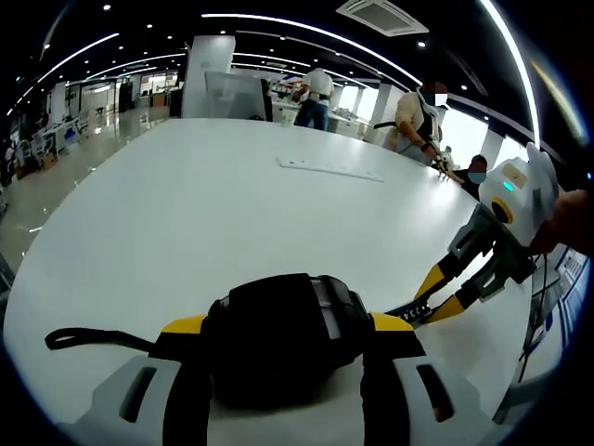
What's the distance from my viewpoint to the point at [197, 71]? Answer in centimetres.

Roughly 330.6cm.

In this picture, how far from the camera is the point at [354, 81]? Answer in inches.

Looks like 202.7in.

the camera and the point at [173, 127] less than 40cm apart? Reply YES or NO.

NO

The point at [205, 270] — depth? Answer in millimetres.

Looks like 174mm.

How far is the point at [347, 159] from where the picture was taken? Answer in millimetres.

The point at [347, 159] sits about 602mm away.

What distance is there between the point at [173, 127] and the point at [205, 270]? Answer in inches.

About 27.9in apart.

